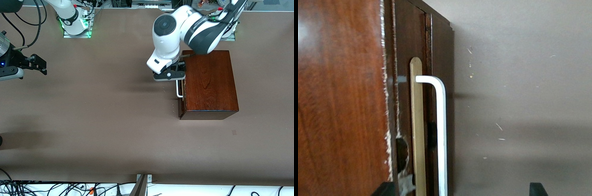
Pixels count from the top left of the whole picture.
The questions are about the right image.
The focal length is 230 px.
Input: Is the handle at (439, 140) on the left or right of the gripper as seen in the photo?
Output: left
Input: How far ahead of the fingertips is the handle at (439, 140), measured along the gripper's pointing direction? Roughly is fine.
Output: 9 centimetres
